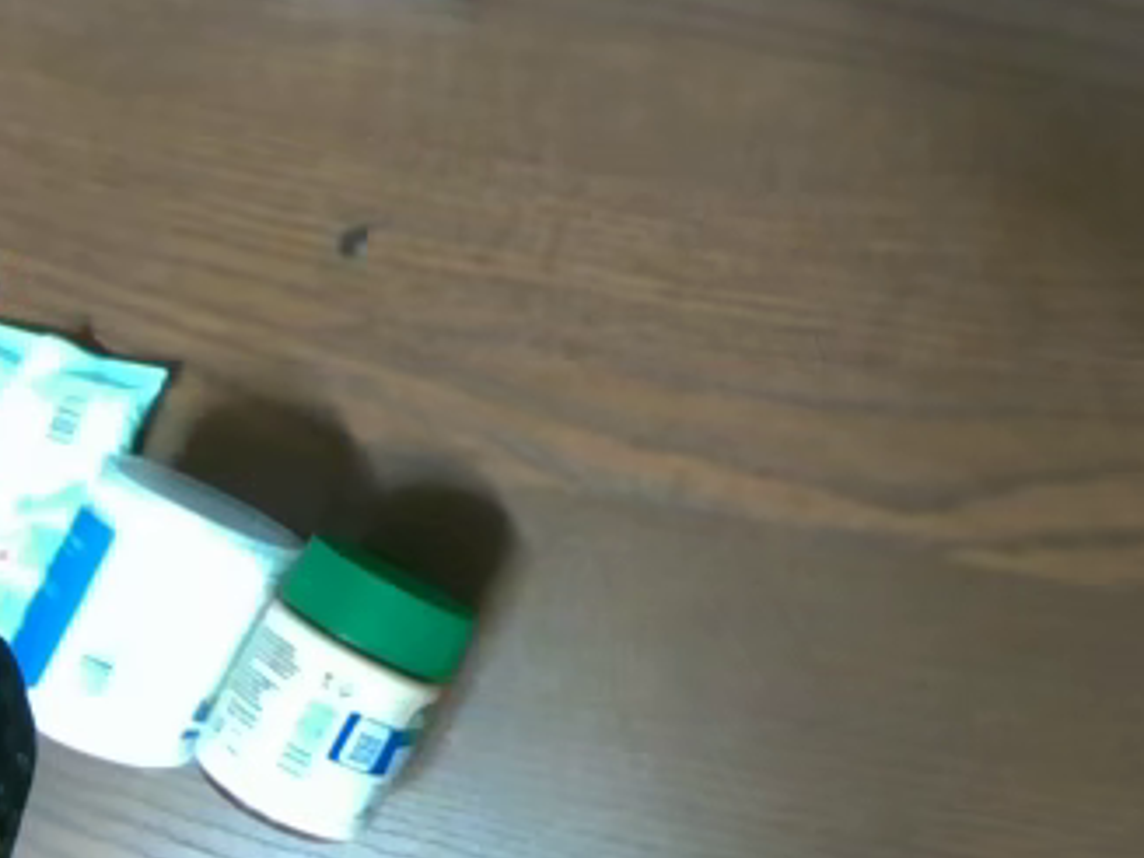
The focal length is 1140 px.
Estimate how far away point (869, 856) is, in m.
0.399
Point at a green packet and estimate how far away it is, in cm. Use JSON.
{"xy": [50, 404], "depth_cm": 44.3}
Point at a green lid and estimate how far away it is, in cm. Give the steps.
Pixel: (376, 611)
Edges: (291, 567), (463, 653)
Size in the image = √((463 - 291)² + (653 - 567)²) = 192 px
Actual size ≈ 6.5 cm
Depth = focal length × actual size / size in the image = 1140 × 6.5 / 192 = 38.6 cm
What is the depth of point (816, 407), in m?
0.438
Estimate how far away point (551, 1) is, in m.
0.490
